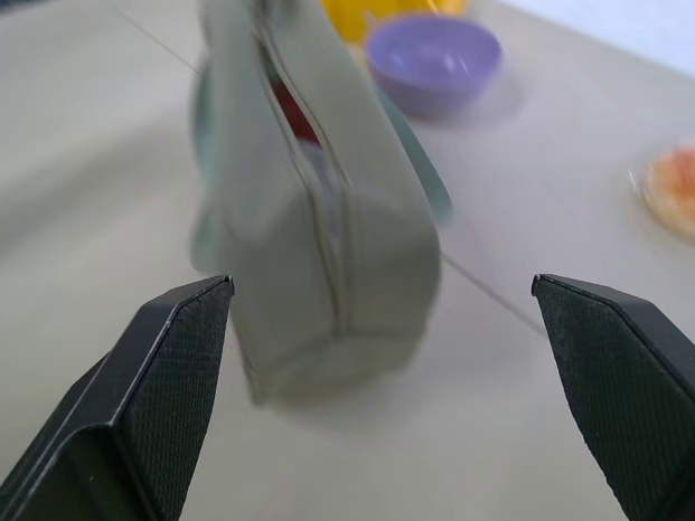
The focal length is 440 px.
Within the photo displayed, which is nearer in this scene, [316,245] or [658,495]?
[658,495]

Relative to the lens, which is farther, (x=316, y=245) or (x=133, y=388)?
(x=316, y=245)

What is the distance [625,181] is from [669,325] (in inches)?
16.68

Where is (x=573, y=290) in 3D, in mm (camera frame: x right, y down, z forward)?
(46, 6, 91)

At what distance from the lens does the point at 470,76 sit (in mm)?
480

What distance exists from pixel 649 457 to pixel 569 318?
0.03m

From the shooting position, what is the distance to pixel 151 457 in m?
0.06

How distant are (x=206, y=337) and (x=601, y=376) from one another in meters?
0.07

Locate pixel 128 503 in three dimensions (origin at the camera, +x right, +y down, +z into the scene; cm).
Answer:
(-3.0, 3.4, 6.0)

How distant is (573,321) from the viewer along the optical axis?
88 mm

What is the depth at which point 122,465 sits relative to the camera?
5.8cm

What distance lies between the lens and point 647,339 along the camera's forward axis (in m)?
0.07

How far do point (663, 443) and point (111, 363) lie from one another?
0.265ft

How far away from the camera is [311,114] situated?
17.0cm

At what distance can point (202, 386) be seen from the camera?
0.08 m

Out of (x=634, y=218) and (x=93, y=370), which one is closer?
(x=93, y=370)

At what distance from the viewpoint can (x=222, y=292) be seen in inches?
3.84

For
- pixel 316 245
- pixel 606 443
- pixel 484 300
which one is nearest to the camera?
pixel 606 443

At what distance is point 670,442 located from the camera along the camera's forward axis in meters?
0.06

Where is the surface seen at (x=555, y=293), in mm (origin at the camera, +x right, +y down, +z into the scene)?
(45, 7, 96)

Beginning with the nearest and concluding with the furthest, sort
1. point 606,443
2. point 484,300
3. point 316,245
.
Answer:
point 606,443, point 316,245, point 484,300
